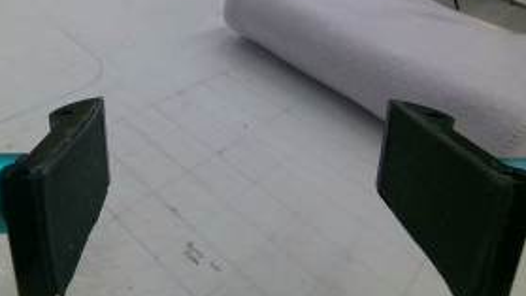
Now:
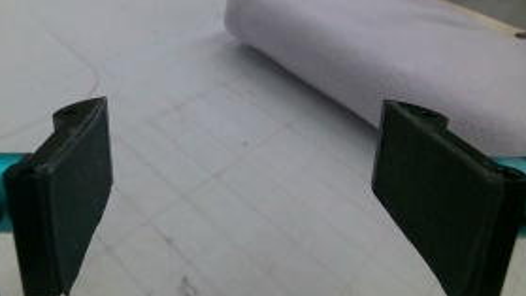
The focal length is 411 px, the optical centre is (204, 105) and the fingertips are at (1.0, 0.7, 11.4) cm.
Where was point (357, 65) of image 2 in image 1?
[351, 50]
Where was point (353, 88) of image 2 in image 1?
[348, 72]
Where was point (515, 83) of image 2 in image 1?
[502, 68]
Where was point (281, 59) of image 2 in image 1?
[279, 50]
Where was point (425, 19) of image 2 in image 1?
[416, 14]
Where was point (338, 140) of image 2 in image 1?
[335, 124]
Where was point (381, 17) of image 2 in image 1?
[374, 11]
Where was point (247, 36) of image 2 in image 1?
[246, 28]
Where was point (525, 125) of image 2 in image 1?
[511, 102]
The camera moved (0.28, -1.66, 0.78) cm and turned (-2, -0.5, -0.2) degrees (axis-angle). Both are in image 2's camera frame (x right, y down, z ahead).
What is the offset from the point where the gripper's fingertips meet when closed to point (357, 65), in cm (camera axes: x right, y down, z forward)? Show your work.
In image 1: (351, 50)
Lens distortion: small
With the camera's turn undone = (351, 50) rotated by (2, 0.5, 0.2) degrees = (356, 36)
Parallax in y = 36 - 65 = -29 px
Pixels from centre = 36 - 105 = -69 px
Depth = (focal length · move down - pixels from centre · move ahead) / parallax = (411 · (-1.66) - (-69) · 0.78) / (-29) = (-682.26 - (-53.82)) / (-29) = -628.44 / (-29) = 21.7 cm
Right of the camera = (x - centre x) · depth / focal length = (357 - 204) · 21.7 / 411 = 8.1 cm
Down from the camera = (y - centre y) · depth / focal length = (65 - 105) · 21.7 / 411 = -2.1 cm
From the fingertips = (right, down, depth) - fingertips = (8.1, -2.1, 21.7) - (1.0, 0.7, 11.4) = (7.1, -2.8, 10.3) cm
Between the fingers? no
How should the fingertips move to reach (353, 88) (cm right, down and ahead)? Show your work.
In image 1: (348, 72)
Lens distortion: small
With the camera's turn undone = (348, 72) rotated by (2, 0.5, 0.2) degrees = (353, 58)
Parallax in y = 58 - 88 = -30 px
Pixels from centre = 58 - 105 = -47 px
Depth = (focal length · move down - pixels from centre · move ahead) / parallax = (411 · (-1.66) - (-47) · 0.78) / (-30) = (-682.26 - (-36.66)) / (-30) = -645.6 / (-30) = 21.5 cm
Right of the camera = (x - centre x) · depth / focal length = (353 - 204) · 21.5 / 411 = 7.8 cm
Down from the camera = (y - centre y) · depth / focal length = (88 - 105) · 21.5 / 411 = -0.9 cm
From the fingertips = (right, down, depth) - fingertips = (7.8, -0.9, 21.5) - (1.0, 0.7, 11.4) = (6.8, -1.6, 10.1) cm
Between the fingers? no
